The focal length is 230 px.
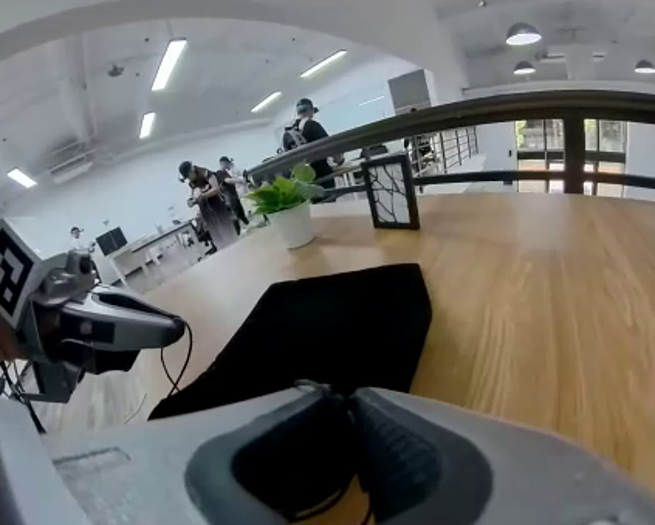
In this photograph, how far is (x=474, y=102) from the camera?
53.1 centimetres

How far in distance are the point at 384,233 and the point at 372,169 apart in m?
0.14

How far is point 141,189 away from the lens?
14.448ft

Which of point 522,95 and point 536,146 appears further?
point 536,146

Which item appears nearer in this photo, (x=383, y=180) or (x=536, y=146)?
(x=383, y=180)

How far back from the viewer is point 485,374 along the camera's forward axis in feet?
0.51

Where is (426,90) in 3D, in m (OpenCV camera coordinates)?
(1.887, -3.382, 3.770)

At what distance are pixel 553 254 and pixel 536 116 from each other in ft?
1.63

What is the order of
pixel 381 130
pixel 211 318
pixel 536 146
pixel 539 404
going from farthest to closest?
pixel 536 146, pixel 381 130, pixel 211 318, pixel 539 404

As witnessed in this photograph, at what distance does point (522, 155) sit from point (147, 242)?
755.4cm

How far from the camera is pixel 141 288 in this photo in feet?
11.78

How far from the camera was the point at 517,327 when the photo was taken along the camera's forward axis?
0.18 meters

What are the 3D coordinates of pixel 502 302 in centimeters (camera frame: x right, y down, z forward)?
(18.8, 4.3, 21.2)

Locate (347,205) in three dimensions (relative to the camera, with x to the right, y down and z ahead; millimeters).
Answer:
(71, -206, 826)

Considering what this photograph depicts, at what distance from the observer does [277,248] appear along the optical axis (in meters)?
0.60

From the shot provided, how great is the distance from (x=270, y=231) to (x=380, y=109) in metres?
4.97

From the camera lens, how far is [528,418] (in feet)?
0.36

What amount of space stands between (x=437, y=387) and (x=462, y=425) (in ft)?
0.40

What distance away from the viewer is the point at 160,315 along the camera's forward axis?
196mm

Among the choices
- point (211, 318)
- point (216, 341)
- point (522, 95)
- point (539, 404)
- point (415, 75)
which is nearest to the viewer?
point (539, 404)

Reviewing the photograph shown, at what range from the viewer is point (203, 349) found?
298 millimetres

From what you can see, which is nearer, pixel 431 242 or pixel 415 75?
pixel 431 242

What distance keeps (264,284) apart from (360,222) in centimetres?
30.3
